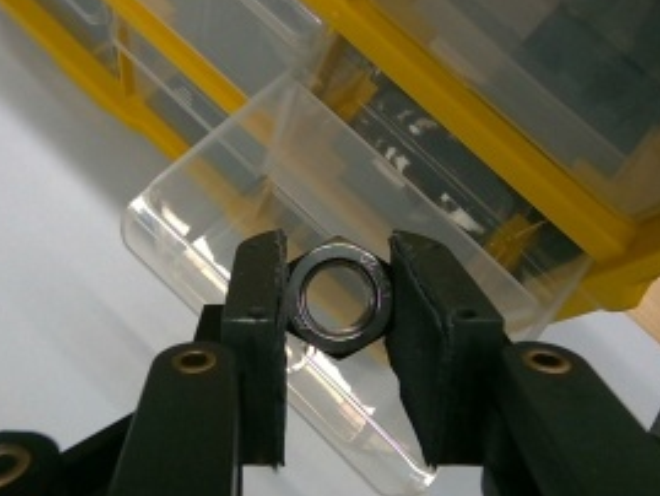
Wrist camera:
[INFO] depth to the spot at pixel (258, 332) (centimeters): 7.5
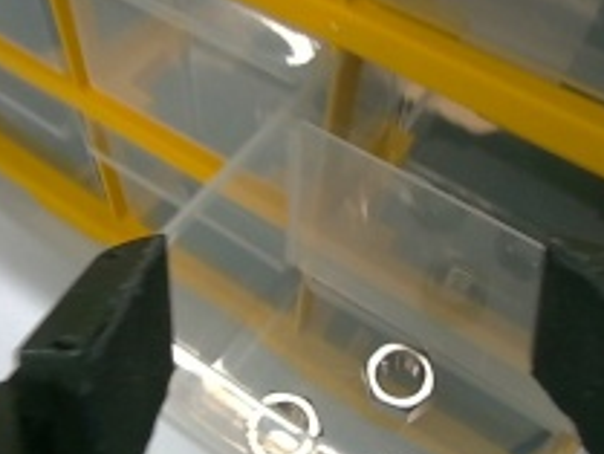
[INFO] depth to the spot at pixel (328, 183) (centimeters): 17.8
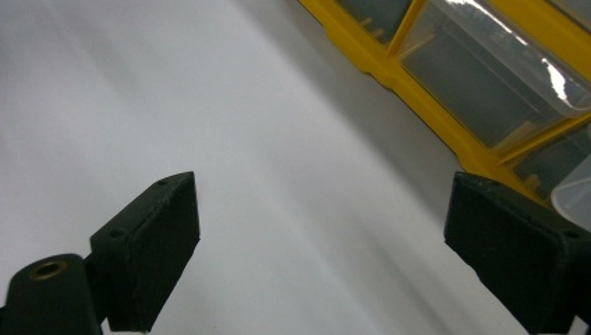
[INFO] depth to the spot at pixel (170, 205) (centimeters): 8.0
